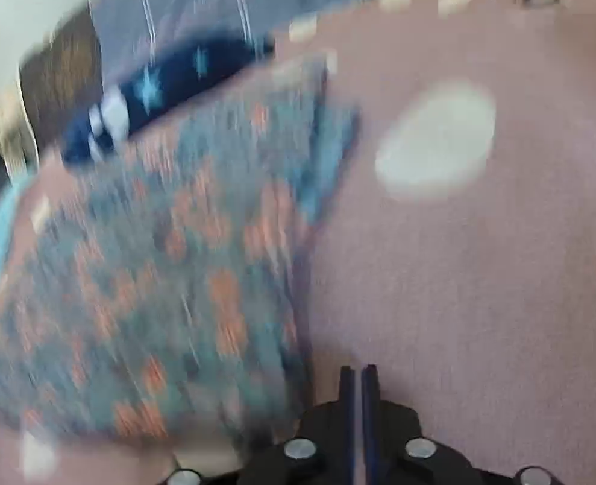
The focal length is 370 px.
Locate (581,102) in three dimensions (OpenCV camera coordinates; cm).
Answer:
(13.5, -7.5, 13.4)

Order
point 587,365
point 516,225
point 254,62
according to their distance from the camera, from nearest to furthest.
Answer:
1. point 587,365
2. point 516,225
3. point 254,62

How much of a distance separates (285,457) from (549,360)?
0.088 meters

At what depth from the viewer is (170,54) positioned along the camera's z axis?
45.0 cm

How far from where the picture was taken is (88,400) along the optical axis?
19.0cm

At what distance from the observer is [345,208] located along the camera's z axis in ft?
0.599

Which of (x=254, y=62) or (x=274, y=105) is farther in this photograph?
(x=254, y=62)

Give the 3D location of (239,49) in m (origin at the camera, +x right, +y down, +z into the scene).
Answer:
(-0.087, -0.264, 0.456)

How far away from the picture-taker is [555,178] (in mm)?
124

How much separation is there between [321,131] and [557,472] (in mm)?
211

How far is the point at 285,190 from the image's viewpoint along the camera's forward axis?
0.199 meters

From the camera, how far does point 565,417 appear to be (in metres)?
0.082

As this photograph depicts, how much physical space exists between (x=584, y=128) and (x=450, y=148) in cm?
6.8

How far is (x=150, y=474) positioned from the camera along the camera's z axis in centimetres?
14.7

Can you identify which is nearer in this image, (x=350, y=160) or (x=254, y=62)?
(x=350, y=160)

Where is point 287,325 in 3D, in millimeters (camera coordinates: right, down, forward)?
(-5, 34, 149)

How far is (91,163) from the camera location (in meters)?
0.550

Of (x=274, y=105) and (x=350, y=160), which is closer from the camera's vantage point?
(x=350, y=160)

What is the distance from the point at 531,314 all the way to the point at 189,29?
1.069 m

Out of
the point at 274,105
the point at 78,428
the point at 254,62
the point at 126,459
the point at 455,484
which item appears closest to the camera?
the point at 455,484

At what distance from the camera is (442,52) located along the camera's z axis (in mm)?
224

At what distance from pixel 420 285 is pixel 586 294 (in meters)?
0.064

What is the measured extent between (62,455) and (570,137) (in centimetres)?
34.6
